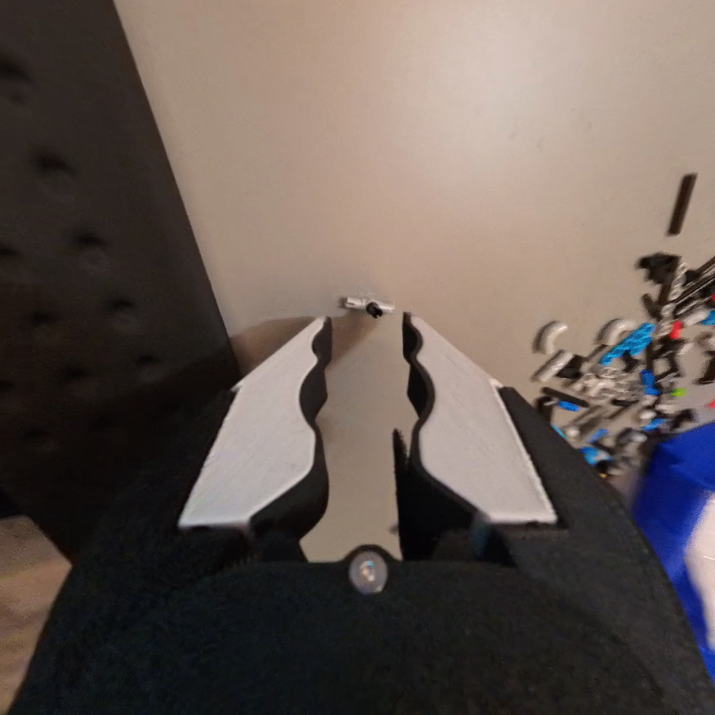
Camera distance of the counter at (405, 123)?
13.6 cm

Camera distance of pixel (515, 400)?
8.8 cm

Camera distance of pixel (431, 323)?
17.8 cm

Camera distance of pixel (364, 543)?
24.0 cm

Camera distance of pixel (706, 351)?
24.2 cm

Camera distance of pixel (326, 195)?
14.1 cm

